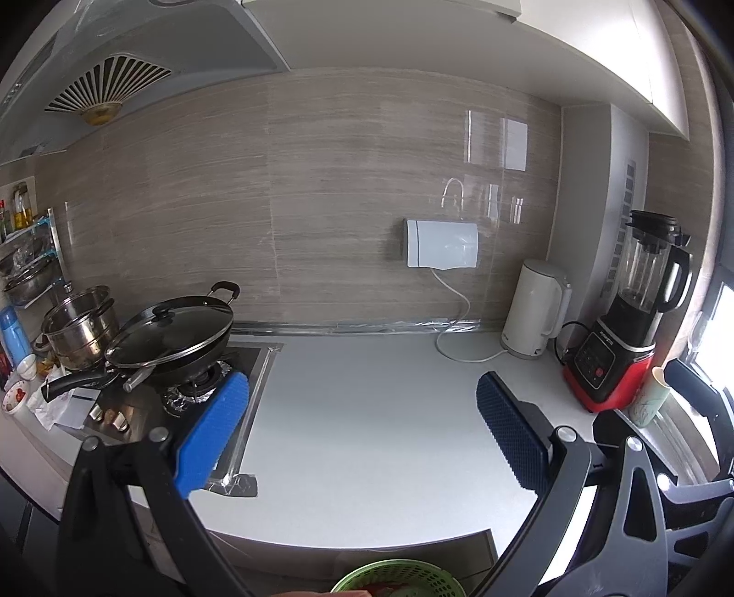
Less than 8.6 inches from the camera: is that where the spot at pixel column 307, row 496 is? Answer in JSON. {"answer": false}
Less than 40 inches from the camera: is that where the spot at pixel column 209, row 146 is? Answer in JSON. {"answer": true}
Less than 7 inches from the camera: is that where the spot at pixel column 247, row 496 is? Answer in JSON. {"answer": false}
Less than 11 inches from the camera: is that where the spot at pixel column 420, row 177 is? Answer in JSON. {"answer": false}
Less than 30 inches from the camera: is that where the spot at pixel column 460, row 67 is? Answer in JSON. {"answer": true}
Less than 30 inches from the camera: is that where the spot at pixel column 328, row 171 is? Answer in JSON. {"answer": true}
